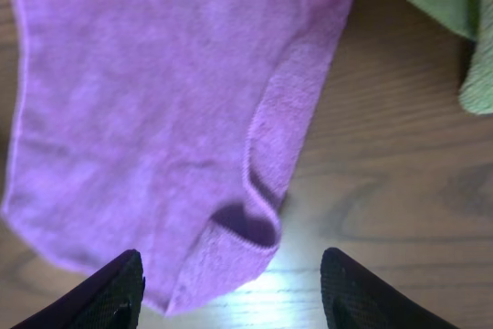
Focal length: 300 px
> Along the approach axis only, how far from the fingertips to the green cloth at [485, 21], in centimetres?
About 10.9 cm.
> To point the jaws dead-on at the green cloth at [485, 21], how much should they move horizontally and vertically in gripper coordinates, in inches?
Right 5.5 in; up 2.9 in.
